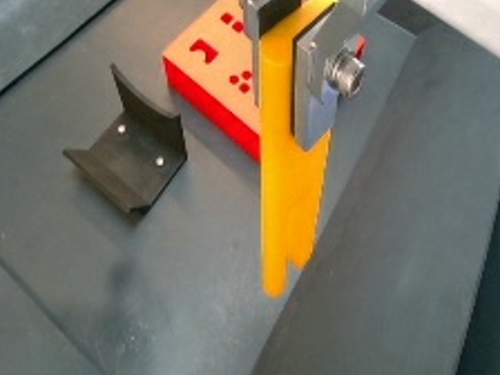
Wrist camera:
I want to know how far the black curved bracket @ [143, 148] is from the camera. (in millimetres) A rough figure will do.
501 mm

